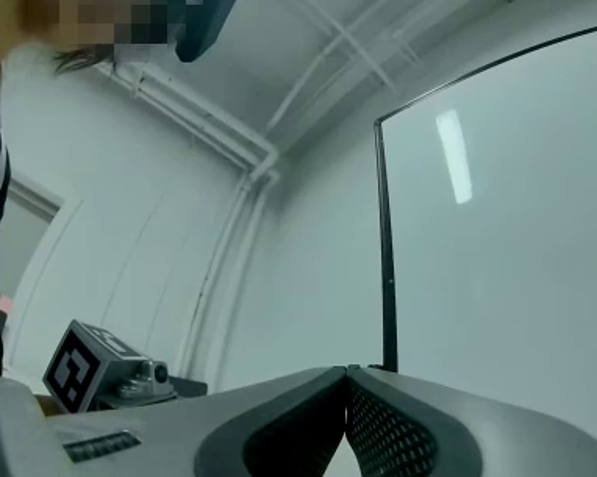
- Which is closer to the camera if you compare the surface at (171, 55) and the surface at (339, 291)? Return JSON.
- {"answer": "surface at (339, 291)"}
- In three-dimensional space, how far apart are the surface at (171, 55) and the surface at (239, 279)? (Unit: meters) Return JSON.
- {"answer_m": 2.11}
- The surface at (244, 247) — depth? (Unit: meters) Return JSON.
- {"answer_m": 1.72}
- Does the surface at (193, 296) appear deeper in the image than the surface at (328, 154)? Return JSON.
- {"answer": false}
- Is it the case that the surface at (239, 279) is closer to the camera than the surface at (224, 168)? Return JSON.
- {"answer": true}
